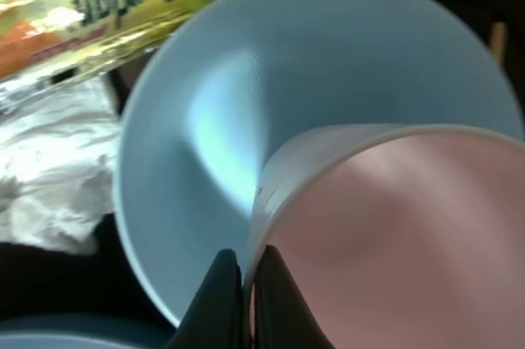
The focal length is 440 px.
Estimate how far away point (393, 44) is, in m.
0.140
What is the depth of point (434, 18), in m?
0.131
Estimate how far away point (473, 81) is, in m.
0.132
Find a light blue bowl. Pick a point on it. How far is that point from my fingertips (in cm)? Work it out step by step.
Where the fingertips would meet: at (237, 286), depth ≈ 9.5 cm
Light blue bowl: at (326, 48), depth ≈ 14.7 cm
Ahead = object depth - fingertip depth = 14.7 - 9.5 = 5.2 cm
Right of the fingertips ≈ 2.9 cm
Down from the fingertips ≈ -6.0 cm
Straight-line distance = sqrt(ahead^2 + right^2 + down^2) = sqrt(5.2^2 + 2.9^2 + (-6.0)^2) = 8.5 cm
